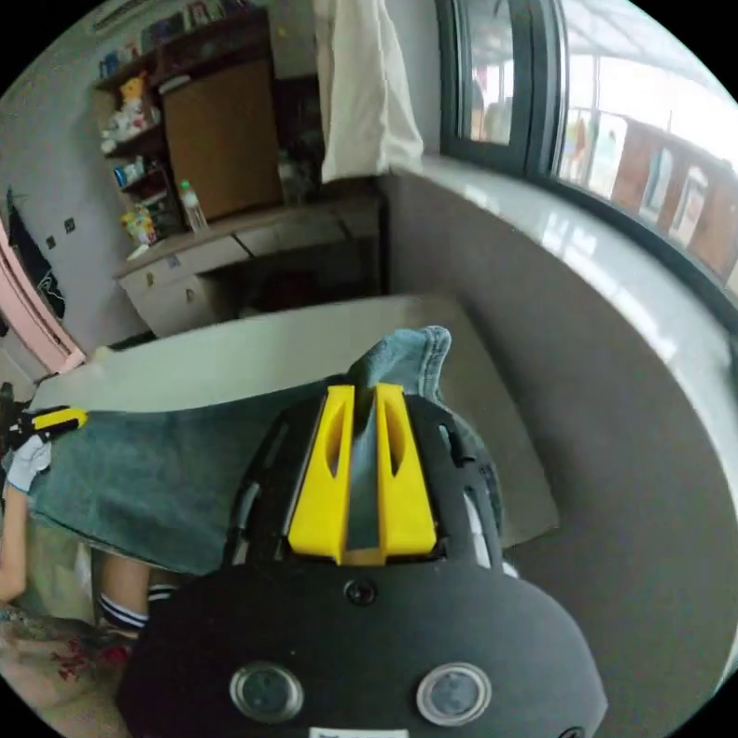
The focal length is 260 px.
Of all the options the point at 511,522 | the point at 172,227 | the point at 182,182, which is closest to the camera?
the point at 511,522

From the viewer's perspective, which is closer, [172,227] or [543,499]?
[543,499]

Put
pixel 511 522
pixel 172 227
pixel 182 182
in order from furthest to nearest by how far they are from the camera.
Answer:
1. pixel 172 227
2. pixel 182 182
3. pixel 511 522

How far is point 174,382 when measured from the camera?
419mm

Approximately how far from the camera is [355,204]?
1.049 meters

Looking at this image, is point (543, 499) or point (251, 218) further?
point (251, 218)

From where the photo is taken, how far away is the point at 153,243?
3.831 feet

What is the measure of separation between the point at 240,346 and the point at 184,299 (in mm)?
1177

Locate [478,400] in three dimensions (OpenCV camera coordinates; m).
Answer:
(0.157, 0.044, 0.358)

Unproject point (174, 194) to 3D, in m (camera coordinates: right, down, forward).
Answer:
(-1.125, -1.048, 1.107)

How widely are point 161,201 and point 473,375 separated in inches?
75.77

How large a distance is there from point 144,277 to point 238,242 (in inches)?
23.56

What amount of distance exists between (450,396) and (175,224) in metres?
1.881

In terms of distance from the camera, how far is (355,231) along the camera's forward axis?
1.155 meters

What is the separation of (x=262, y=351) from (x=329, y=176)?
74.4cm

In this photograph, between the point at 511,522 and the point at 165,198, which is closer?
the point at 511,522

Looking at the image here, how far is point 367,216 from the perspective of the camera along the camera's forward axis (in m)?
1.096

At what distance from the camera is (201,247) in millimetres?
1056

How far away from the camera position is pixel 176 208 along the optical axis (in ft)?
3.915

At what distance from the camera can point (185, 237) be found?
107.8cm

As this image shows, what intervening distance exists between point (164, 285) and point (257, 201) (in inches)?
26.38

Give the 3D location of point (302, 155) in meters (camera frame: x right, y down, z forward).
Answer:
(-0.314, -1.037, 1.021)

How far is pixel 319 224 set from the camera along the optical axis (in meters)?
1.100
